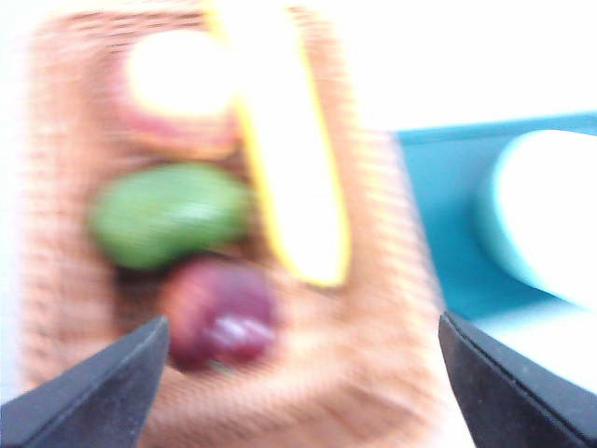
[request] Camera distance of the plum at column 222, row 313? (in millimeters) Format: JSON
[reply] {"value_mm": 204}
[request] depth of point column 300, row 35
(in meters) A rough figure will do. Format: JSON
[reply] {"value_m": 0.28}
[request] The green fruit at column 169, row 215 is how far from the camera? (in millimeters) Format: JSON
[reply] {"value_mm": 218}
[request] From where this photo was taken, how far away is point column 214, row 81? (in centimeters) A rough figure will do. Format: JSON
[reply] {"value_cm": 23}
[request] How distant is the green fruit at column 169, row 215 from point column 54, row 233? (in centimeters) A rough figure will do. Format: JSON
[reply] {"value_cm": 5}
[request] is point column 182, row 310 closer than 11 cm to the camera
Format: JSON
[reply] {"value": false}
